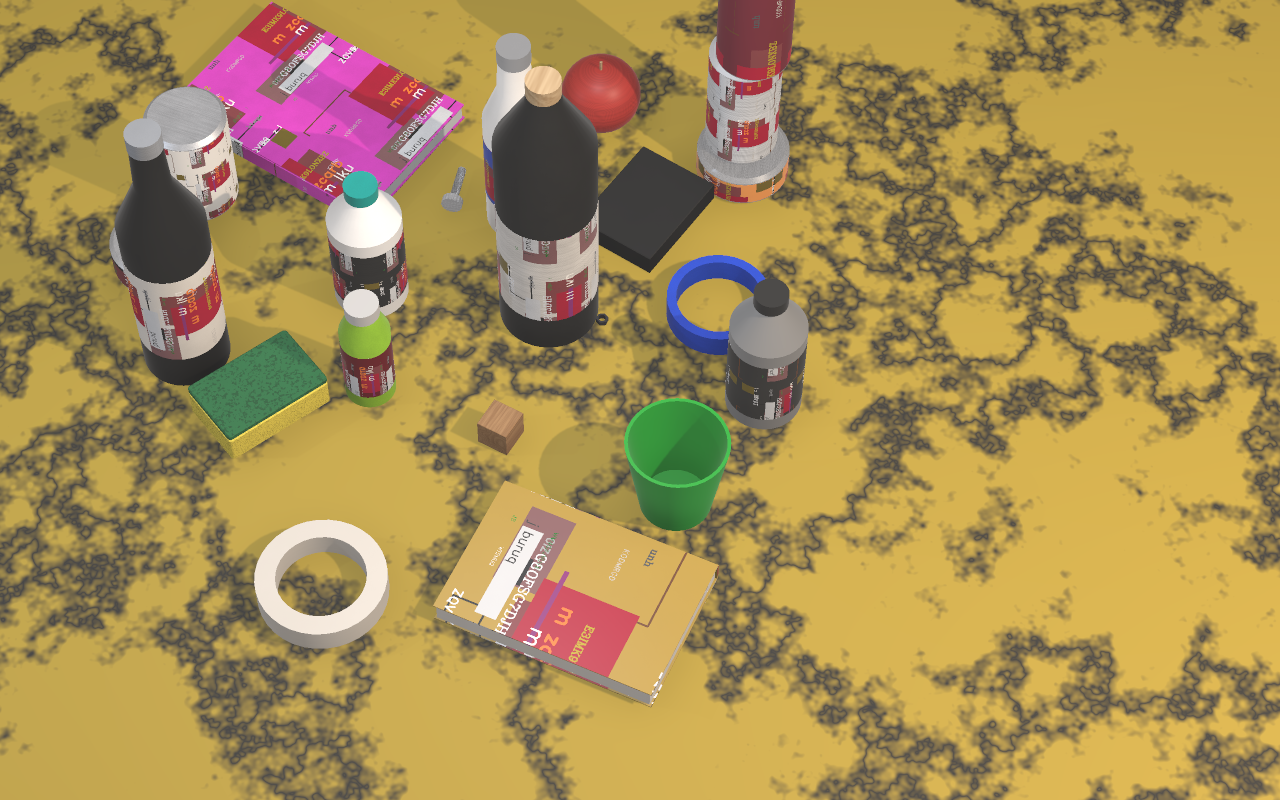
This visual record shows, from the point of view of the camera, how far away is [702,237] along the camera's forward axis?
8.581 ft

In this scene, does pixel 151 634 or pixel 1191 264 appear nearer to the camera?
pixel 151 634

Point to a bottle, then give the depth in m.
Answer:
[169, 265], 2.375 m

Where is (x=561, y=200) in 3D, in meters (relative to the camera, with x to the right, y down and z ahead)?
(-0.065, -0.165, 2.375)

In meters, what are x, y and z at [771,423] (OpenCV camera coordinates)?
(0.114, 0.020, 2.492)

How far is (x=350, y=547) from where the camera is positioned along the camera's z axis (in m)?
2.40

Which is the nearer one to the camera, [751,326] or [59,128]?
[751,326]

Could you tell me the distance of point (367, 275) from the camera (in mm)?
2507

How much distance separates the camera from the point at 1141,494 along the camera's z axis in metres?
2.47

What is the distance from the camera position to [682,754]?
232.2cm

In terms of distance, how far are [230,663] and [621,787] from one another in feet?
1.12

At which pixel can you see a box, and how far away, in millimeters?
[649,208], 2606 millimeters

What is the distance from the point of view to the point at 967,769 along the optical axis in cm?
231.7

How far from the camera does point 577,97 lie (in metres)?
2.64

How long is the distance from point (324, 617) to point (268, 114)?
21.45 inches

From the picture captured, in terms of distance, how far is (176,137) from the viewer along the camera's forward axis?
2.53 metres

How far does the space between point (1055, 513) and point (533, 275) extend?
1.606ft

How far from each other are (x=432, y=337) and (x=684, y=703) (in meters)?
0.43

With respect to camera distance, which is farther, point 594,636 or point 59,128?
point 59,128
